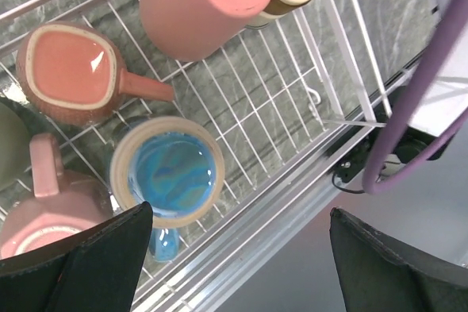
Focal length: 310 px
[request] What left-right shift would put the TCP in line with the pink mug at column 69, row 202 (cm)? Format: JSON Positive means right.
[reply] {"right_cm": -12.4}
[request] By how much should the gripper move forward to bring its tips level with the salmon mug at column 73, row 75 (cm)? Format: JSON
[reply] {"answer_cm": 9.0}
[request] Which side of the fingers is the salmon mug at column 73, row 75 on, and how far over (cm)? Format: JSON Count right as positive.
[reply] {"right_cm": -10.8}
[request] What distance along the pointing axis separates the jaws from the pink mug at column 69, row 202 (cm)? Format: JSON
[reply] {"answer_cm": 4.1}
